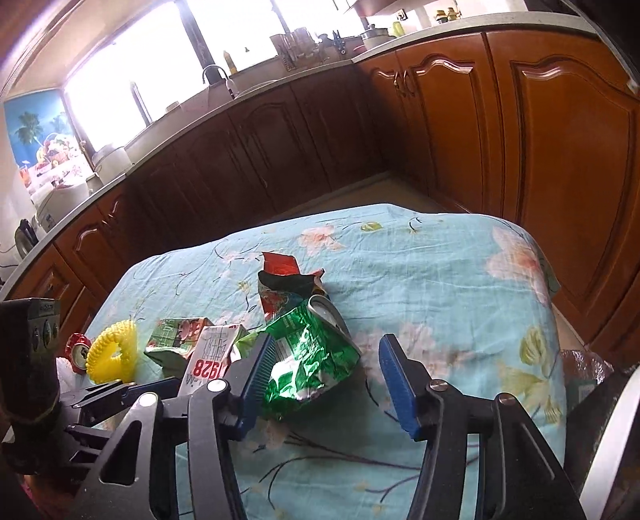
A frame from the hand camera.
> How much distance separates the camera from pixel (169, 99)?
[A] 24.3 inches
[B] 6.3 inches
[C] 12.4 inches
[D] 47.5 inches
[D]
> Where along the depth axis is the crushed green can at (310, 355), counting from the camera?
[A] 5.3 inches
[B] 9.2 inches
[A]
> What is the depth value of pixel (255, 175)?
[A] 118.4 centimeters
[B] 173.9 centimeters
[A]
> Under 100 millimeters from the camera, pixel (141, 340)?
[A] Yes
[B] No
[B]
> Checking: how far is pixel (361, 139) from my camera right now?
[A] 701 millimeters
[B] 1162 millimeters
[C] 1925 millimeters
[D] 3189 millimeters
[B]
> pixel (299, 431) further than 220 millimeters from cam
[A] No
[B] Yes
[A]
